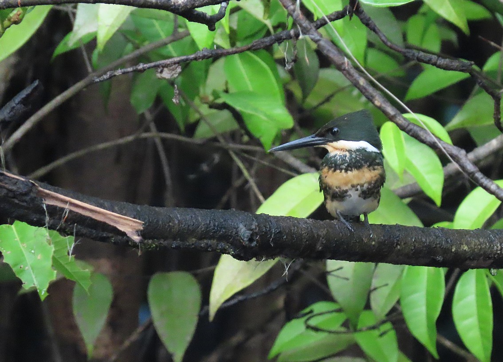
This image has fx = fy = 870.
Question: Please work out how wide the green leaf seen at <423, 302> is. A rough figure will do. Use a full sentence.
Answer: To grasp the green leaf seen at <423, 302>, the gripper must open about 32 mm.

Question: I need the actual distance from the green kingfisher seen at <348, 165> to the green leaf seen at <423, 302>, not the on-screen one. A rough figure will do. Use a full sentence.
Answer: Between the green kingfisher seen at <348, 165> and the green leaf seen at <423, 302>, the distance is 124 mm.

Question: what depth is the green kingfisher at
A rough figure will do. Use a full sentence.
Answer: Seen from the camera, the green kingfisher lies at a depth of 692 mm.

